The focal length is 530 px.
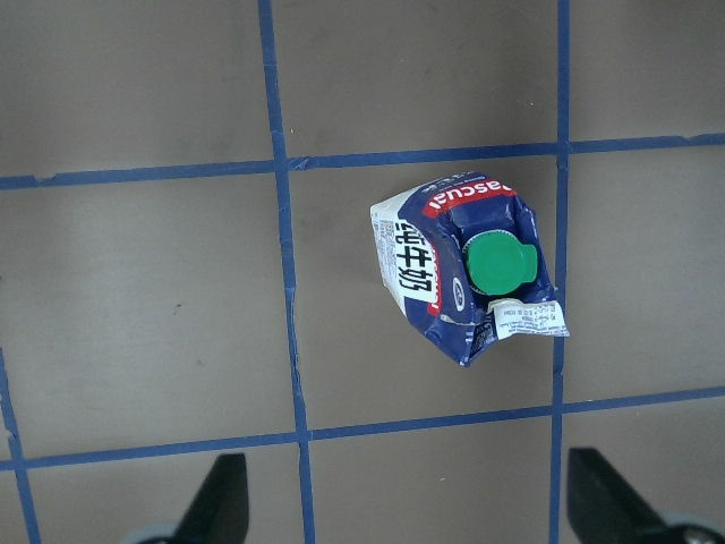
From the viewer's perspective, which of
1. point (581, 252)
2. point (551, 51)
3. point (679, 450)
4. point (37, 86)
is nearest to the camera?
point (37, 86)

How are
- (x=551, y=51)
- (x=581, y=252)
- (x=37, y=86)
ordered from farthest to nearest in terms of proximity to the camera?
(x=581, y=252) > (x=551, y=51) > (x=37, y=86)

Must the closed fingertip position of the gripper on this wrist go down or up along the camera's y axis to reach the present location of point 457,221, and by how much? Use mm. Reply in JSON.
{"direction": "up", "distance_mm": 84}

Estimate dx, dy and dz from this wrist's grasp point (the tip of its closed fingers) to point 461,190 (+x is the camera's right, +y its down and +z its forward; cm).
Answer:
(4.0, -10.1, 12.4)

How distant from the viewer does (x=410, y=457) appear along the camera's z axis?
0.492 metres

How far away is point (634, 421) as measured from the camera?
1.667 feet

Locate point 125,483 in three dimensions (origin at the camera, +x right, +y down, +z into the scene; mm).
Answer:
(-214, 189, 469)

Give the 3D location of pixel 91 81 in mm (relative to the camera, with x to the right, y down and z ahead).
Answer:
(-209, -146, 402)

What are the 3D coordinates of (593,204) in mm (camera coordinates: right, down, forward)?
(199, -59, 461)

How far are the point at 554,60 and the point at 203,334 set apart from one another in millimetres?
372

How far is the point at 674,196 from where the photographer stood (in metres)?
0.467

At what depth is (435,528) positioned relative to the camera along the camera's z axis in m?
0.510

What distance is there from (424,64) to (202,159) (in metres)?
0.194

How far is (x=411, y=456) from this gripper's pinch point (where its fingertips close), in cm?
35.2

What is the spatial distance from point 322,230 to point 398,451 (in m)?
0.217

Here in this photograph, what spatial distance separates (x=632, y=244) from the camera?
18.57 inches

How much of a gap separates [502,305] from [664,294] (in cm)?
29.7

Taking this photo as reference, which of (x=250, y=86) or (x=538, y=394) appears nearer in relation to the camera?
(x=250, y=86)

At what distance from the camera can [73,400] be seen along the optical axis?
44.9cm

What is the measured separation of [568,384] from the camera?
493 mm

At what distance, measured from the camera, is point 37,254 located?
42.3 centimetres

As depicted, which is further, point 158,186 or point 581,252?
point 581,252

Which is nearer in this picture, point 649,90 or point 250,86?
point 250,86

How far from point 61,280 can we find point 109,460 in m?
0.165

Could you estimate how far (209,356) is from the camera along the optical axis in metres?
0.453

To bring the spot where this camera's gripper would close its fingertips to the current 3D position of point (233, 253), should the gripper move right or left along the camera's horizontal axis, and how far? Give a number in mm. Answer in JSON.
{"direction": "left", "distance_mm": 121}

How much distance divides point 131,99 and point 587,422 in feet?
1.608
